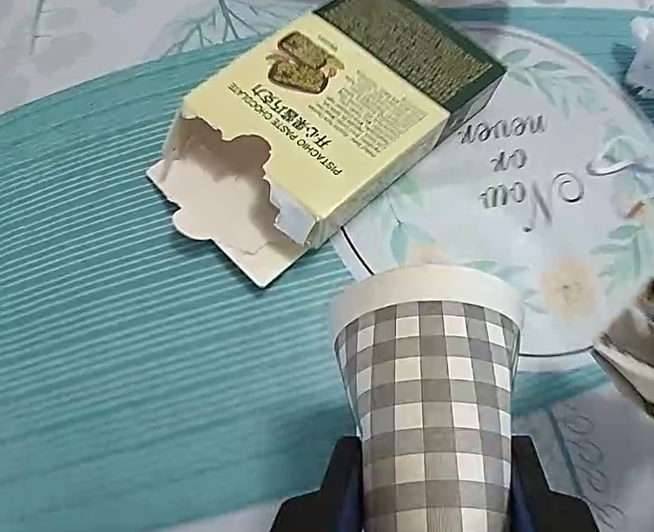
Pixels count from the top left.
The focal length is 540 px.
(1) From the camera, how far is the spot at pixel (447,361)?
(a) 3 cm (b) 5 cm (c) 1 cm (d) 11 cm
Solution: d
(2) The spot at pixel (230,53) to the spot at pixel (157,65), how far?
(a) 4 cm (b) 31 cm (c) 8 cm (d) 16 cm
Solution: a
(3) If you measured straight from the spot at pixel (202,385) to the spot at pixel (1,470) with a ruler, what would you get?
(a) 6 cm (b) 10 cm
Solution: b
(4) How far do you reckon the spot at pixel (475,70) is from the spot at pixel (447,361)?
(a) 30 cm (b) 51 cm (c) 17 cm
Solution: c
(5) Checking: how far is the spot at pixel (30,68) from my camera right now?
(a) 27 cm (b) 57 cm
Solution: a
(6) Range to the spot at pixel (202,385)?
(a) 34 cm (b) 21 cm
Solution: b
